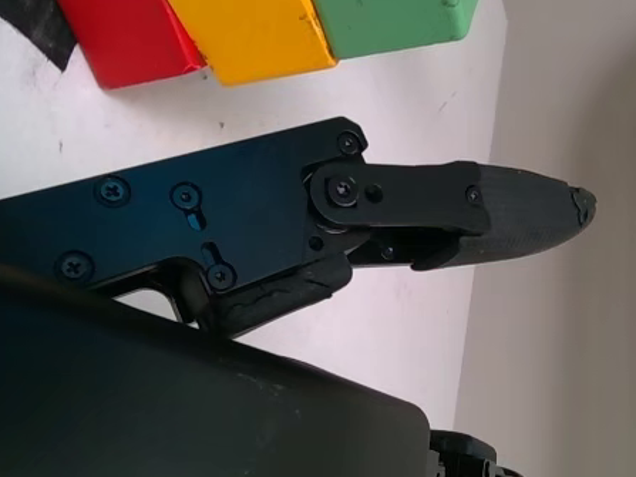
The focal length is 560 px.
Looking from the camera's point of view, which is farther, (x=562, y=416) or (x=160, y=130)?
(x=562, y=416)

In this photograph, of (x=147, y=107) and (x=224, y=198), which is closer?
(x=224, y=198)

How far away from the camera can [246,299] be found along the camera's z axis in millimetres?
88

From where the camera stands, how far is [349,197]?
93 mm

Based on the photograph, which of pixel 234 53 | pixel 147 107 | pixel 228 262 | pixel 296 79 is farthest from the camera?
pixel 296 79

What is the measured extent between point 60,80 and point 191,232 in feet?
0.548

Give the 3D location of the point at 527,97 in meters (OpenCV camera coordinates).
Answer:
(0.315, -0.213, 0.826)

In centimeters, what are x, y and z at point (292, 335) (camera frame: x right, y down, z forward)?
(-1.5, 6.0, 34.6)

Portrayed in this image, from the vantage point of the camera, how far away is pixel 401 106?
49.1 centimetres

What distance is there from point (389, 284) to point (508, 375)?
0.276 meters

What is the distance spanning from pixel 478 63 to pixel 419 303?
35.0 centimetres

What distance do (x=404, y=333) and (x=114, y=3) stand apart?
0.362 metres

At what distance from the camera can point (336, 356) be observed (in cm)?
38.9

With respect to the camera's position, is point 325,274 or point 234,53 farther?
point 234,53

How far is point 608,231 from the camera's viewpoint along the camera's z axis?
2.247ft

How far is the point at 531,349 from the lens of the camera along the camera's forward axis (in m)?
0.652

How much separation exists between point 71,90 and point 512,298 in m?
0.592

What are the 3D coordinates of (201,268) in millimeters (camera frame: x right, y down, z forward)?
(-17, 4, 84)

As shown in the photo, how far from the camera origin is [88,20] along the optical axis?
0.218 metres

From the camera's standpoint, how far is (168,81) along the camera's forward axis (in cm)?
26.6

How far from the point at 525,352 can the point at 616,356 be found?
0.340ft

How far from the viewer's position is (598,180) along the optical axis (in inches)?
28.44

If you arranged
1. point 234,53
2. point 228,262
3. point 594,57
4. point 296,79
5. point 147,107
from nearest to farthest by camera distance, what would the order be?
point 228,262, point 234,53, point 147,107, point 296,79, point 594,57
